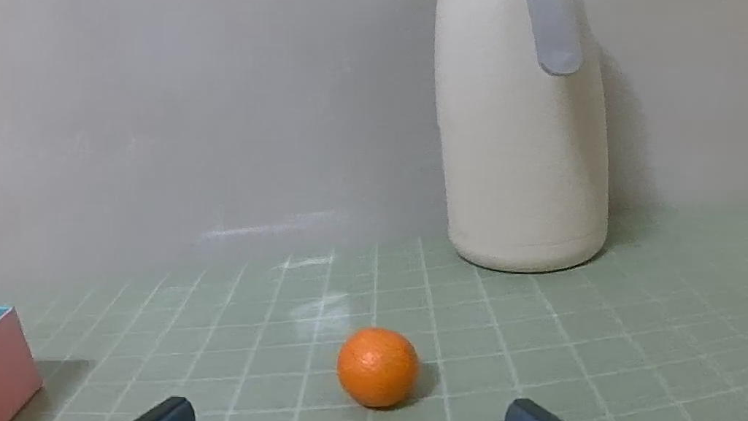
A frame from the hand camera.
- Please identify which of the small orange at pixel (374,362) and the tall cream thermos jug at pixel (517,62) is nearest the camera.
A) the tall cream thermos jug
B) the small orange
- B
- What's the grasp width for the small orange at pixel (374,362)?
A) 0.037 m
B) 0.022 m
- A
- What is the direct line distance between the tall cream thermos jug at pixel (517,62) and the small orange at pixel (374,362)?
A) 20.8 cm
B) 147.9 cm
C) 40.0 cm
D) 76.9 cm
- A
